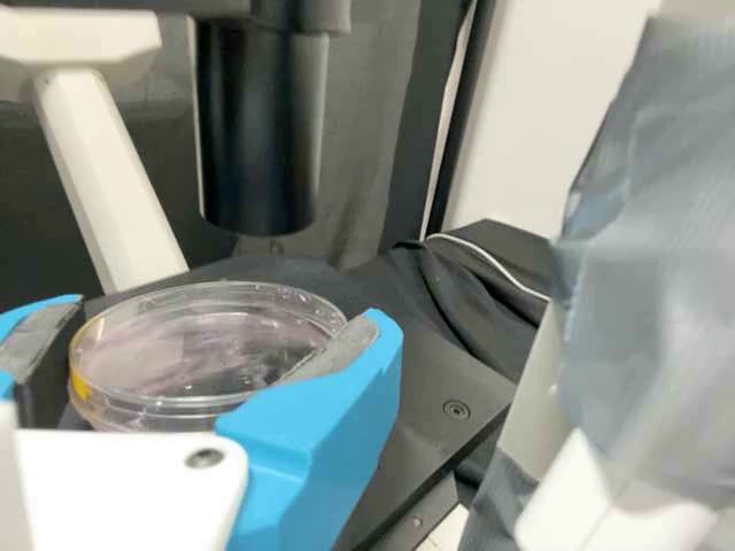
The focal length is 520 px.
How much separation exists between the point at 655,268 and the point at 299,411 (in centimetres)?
5.5

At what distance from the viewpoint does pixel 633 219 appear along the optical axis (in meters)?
0.08

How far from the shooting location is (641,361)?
0.07m

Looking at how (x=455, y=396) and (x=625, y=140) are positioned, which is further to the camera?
(x=455, y=396)

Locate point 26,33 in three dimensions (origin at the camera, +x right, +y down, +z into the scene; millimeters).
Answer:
(-182, -129, 276)

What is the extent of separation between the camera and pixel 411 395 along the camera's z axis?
0.23 metres

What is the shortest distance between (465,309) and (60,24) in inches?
18.27

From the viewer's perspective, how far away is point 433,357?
258 mm

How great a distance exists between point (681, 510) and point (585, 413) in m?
0.02

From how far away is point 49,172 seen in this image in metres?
0.52

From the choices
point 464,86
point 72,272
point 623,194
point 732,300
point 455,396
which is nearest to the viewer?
point 732,300

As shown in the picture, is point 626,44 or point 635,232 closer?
point 635,232

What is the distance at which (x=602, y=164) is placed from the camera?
3.63 inches

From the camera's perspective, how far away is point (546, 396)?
108mm

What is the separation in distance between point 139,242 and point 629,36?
0.63 metres

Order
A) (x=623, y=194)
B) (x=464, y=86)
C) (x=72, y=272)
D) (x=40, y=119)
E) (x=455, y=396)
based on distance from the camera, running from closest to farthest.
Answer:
(x=623, y=194) → (x=455, y=396) → (x=40, y=119) → (x=72, y=272) → (x=464, y=86)

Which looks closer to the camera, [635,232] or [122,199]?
[635,232]

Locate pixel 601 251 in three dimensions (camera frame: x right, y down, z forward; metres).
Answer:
(0.037, -0.004, 0.082)

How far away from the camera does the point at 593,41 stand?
0.67 m

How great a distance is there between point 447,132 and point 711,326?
815mm

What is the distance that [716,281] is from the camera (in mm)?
65

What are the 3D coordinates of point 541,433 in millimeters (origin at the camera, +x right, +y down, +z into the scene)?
(37, 34, 111)
